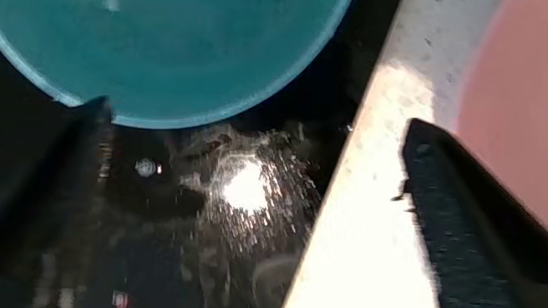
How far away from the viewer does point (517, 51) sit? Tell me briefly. The camera sees point (517, 51) at a depth of 19.5 cm.
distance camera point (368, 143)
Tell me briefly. Point (368, 143) has a depth from the camera of 21.2 cm.
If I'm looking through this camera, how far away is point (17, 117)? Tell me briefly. Point (17, 117) has a depth from the camera of 20.3 cm.
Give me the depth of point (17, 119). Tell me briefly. Relative to the camera, point (17, 119) sits at a depth of 20.3 cm.
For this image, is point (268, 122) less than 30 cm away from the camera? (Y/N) Y.
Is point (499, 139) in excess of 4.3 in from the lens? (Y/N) Y.
